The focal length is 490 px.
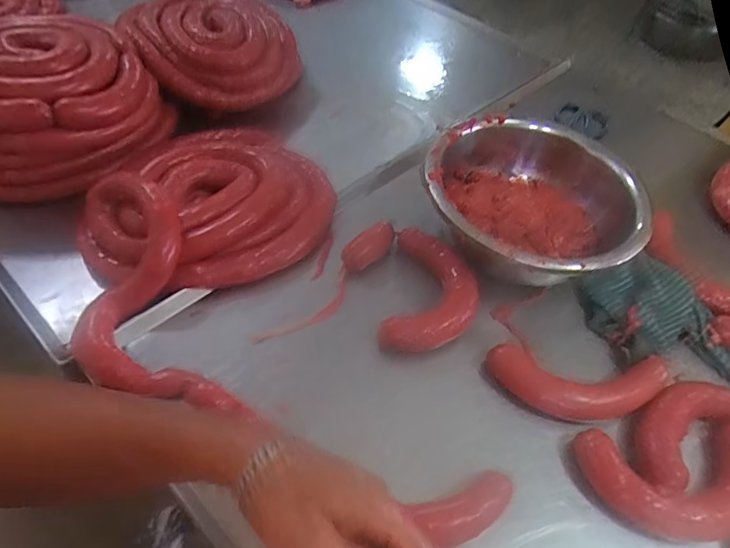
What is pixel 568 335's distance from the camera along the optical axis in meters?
0.624

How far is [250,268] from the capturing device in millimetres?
621

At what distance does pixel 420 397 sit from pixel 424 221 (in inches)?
13.37

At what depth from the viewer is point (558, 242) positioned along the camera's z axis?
660 mm

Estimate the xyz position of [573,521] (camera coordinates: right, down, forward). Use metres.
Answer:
(0.204, 0.242, 0.482)

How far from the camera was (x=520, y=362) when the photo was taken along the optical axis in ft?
1.826

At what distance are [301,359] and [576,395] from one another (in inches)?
12.15

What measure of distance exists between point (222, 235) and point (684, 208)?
69.5 centimetres

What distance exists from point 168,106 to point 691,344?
2.784 feet

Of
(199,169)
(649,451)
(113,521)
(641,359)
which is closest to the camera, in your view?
(649,451)

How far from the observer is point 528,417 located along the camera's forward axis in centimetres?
54.2

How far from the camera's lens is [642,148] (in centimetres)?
110.0

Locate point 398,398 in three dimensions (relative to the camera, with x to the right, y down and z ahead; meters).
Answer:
(0.037, 0.138, 0.545)

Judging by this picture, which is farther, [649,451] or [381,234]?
[381,234]

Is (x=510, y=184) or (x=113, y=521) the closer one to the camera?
(x=510, y=184)

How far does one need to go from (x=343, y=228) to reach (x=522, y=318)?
27.9 centimetres

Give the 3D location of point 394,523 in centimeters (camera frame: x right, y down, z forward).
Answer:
(1.7, 14.2, 28.0)

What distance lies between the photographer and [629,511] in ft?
1.531

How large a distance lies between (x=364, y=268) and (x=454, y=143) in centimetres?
23.1

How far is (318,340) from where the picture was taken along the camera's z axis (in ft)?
1.905

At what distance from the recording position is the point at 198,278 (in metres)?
0.606

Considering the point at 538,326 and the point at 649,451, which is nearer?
the point at 649,451

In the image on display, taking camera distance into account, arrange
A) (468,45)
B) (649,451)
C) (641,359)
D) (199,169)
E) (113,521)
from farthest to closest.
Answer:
(468,45)
(113,521)
(199,169)
(641,359)
(649,451)
